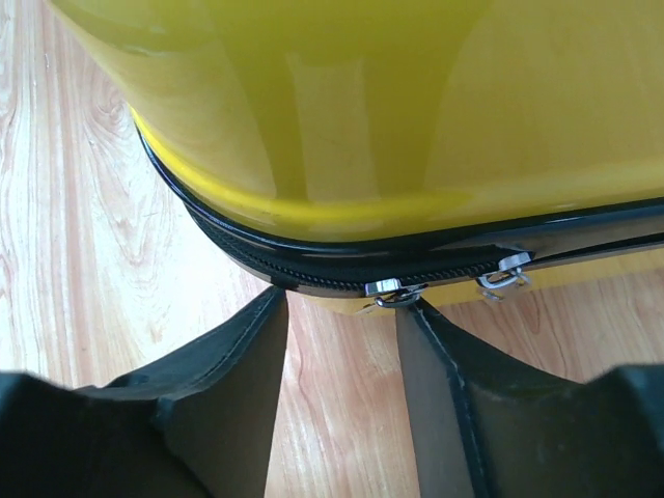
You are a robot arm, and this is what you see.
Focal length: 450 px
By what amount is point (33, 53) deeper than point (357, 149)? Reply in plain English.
How much farther point (33, 53) is than point (357, 149) from the camera: 0.246 meters.
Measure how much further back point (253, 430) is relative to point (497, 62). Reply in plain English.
Relative to point (497, 62), point (253, 430) is further back by 0.024 meters.
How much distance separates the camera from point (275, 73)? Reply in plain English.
The distance from the camera to point (275, 73) is 0.073 meters.
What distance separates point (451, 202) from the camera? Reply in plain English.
The range from the camera to point (451, 202) is 0.105 meters.
